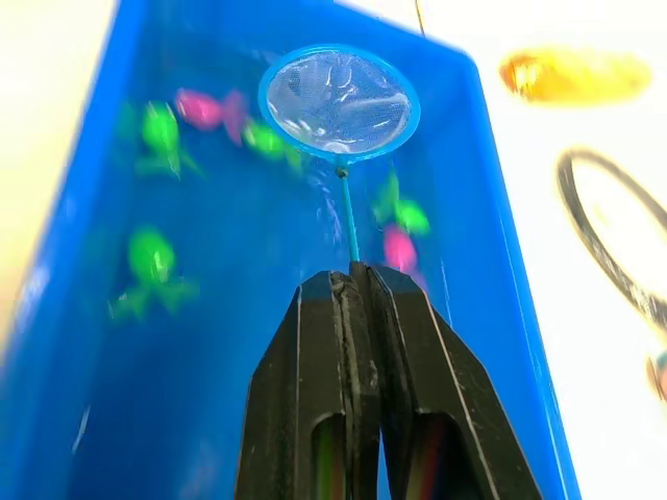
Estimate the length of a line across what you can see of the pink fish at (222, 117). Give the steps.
Physical size ≈ 3.4 cm
Endpoints: (181, 116), (246, 118)
Size in pixels = √((246 - 181)² + (118 - 116)²) = 65 px
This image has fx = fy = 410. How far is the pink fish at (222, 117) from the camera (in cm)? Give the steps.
Distance from the camera = focal length · physical size / size in pixels = 410 · 3.4 / 65 = 21.4 cm
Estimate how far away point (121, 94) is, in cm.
15.1
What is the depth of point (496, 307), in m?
0.190
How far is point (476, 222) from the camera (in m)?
0.212
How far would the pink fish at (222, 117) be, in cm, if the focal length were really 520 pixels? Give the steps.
Distance from the camera = focal length · physical size / size in pixels = 520 · 3.4 / 65 = 27.2 cm
